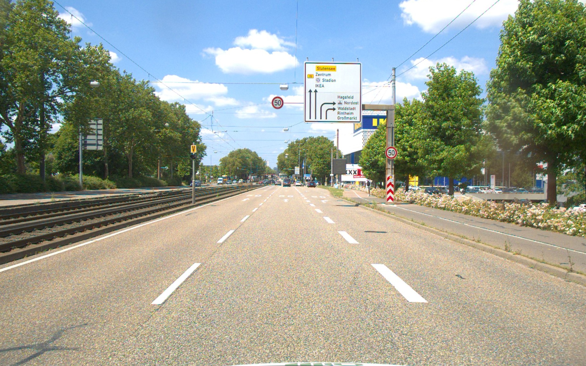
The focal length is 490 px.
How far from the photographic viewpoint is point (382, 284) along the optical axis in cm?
760

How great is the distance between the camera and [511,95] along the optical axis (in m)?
17.4

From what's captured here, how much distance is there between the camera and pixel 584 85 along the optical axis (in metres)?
16.0

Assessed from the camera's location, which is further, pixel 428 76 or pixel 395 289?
pixel 428 76

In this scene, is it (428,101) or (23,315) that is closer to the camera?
(23,315)

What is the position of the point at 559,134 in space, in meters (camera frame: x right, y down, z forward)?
(8.69, -1.44, 16.38)

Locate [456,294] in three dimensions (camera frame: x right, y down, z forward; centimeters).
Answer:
(231, 159, 716)

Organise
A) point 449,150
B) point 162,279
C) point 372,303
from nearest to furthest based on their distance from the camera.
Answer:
point 372,303 → point 162,279 → point 449,150

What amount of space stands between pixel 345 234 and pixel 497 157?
18042 millimetres

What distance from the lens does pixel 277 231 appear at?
586 inches

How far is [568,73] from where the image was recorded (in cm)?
1743

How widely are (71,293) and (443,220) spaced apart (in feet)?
48.4

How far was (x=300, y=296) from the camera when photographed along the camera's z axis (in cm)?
686

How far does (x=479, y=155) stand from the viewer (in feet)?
91.2

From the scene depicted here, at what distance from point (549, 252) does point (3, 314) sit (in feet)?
32.7

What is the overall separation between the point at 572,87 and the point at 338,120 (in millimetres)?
15288

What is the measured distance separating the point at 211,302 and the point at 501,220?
1474cm

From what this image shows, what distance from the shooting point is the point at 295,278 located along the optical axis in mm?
7955

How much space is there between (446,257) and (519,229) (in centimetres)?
605

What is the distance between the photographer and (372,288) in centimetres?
716

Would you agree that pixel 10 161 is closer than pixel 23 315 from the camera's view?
No

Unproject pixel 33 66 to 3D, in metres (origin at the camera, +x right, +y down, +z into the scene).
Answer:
(-20.07, -8.19, 37.46)

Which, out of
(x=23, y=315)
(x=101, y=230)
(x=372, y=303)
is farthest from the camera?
(x=101, y=230)
